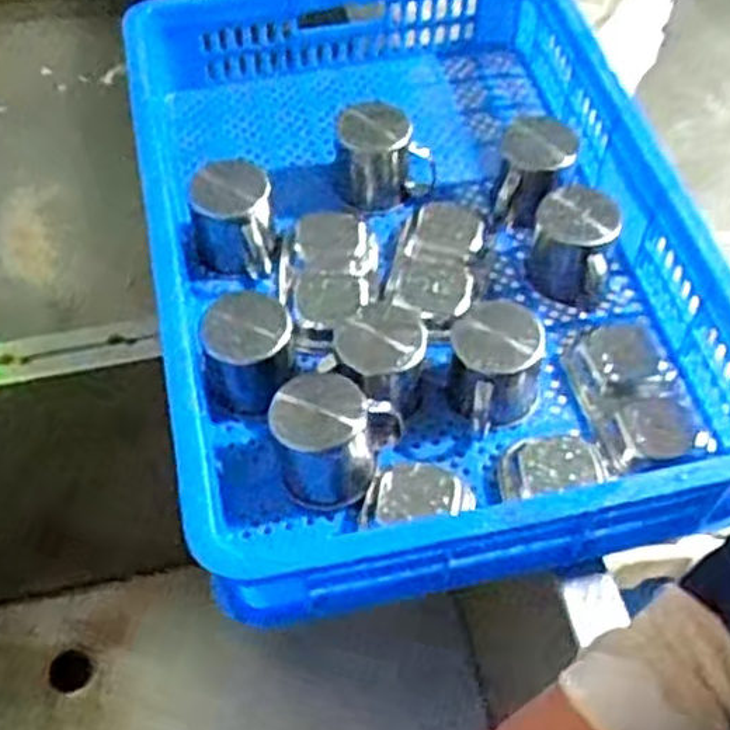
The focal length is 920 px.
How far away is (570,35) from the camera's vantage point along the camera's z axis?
0.83 metres

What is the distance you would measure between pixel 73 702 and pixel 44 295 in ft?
1.82

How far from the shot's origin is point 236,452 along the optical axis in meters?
0.69

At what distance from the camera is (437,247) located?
2.491 ft

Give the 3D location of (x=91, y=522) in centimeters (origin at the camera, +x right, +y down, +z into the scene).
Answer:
(-27.8, 16.1, 93.8)

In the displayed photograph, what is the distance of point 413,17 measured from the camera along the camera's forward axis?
91.7 centimetres

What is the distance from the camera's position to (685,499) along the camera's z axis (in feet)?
1.93

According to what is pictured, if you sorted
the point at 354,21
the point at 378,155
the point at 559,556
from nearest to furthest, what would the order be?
the point at 559,556
the point at 378,155
the point at 354,21

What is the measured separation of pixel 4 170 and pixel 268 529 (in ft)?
2.77

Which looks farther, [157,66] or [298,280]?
[157,66]

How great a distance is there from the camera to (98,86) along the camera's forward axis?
131.2 cm

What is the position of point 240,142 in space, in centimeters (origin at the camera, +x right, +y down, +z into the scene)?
(-11.6, -20.8, 87.3)

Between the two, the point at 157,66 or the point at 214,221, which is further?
the point at 157,66

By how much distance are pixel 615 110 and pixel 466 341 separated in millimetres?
271

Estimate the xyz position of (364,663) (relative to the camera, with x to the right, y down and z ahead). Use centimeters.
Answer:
(-0.1, 35.1, 107.6)

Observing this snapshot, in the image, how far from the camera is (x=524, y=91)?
2.976ft

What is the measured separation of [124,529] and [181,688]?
0.634 feet

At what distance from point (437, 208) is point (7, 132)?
2.520ft

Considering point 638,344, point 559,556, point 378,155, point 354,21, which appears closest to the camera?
point 559,556

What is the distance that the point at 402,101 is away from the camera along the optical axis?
0.89m

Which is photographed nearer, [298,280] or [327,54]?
[298,280]

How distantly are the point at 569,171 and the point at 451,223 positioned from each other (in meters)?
0.11

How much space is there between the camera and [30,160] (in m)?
1.28
